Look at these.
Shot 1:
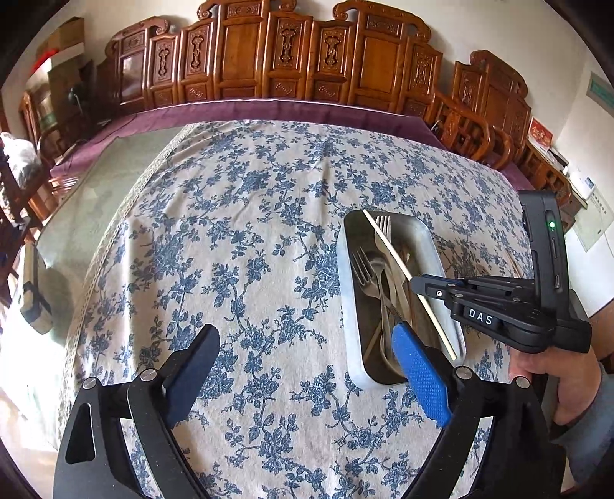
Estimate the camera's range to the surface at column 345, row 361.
9.2 inches

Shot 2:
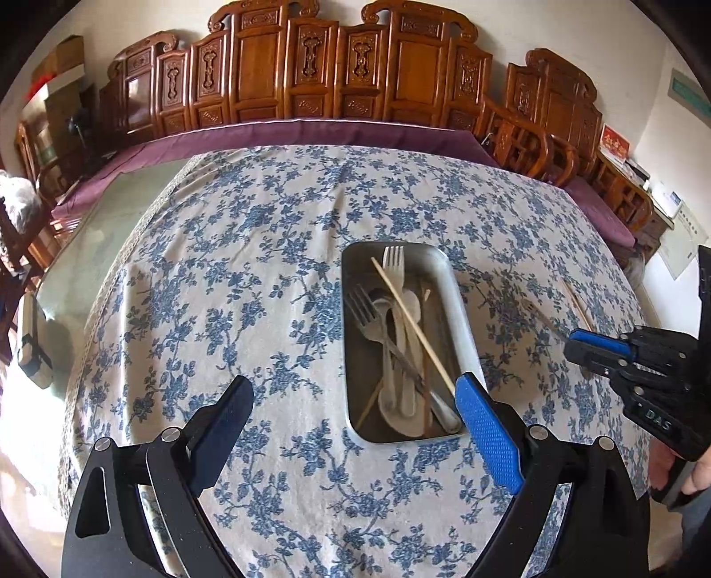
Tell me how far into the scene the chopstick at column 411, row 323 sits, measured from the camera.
10.6 inches

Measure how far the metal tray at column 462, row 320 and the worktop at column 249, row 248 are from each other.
11.2 inches

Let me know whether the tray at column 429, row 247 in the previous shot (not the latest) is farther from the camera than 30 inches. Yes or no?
no

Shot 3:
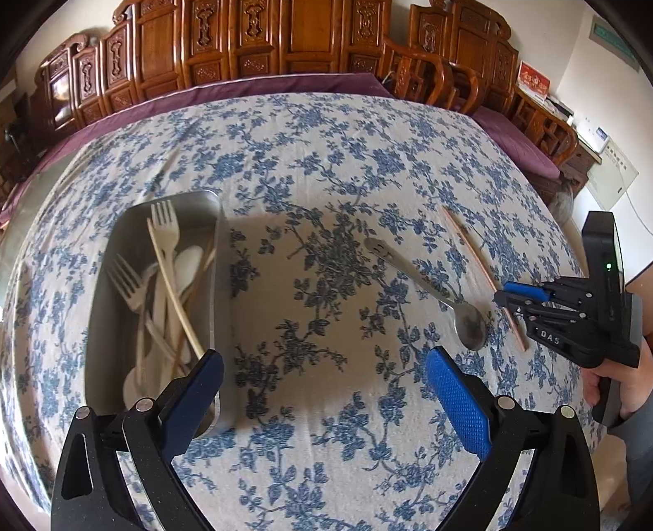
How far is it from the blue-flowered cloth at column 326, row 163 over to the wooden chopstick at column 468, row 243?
8.3 inches

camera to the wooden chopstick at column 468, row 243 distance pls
10.7 inches

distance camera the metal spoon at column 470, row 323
8.6 inches

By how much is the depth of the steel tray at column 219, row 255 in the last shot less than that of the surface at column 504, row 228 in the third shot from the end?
8.6 inches

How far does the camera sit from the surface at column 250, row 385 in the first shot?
8.3 inches

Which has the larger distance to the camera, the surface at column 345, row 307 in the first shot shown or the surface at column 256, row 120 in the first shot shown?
the surface at column 256, row 120 in the first shot shown

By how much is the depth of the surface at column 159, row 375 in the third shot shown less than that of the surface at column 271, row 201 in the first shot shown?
8.0 inches

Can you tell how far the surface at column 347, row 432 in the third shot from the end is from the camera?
7.5 inches

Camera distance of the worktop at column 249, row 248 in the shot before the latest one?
13.9 inches

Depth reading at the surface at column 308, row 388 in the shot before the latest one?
10.0 inches

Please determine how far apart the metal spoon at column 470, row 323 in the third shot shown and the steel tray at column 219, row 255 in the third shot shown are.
9.4 inches

